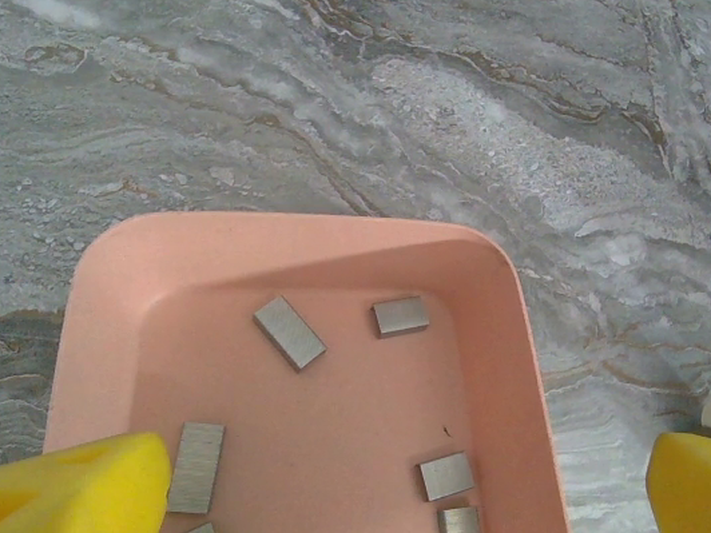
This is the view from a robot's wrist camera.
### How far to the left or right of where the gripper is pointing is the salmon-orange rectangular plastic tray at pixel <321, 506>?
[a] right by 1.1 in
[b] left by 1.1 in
b

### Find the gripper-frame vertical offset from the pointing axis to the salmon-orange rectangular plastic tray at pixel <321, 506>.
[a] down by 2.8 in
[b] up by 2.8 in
a

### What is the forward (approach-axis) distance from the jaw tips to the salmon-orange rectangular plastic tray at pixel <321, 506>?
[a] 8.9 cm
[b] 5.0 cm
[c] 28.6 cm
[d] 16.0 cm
b

